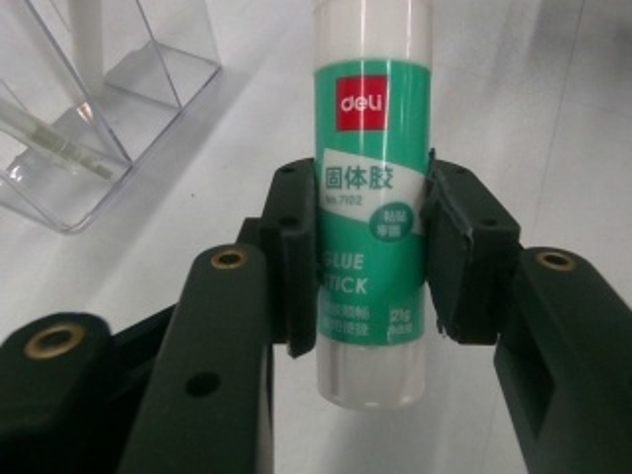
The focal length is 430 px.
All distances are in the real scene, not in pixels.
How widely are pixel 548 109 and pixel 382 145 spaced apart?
0.188m

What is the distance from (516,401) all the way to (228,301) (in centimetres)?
5.0

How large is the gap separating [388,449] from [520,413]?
0.090 metres

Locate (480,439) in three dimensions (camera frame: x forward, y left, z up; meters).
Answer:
(0.145, -0.057, -0.070)

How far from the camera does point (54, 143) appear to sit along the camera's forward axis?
0.171 m

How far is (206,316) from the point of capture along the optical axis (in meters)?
0.062

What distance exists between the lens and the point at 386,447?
0.145m

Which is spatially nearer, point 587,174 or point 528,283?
point 528,283

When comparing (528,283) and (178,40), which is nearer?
(528,283)

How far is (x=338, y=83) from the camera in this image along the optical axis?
83mm

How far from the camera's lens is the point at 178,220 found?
198 mm

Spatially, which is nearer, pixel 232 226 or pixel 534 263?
pixel 534 263

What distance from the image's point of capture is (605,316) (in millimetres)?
59

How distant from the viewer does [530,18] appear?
0.866 feet

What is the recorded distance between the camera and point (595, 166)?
202 mm

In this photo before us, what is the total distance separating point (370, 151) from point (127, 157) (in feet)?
0.528

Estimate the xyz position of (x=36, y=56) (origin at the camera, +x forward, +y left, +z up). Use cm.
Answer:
(15.2, 9.6, 6.2)
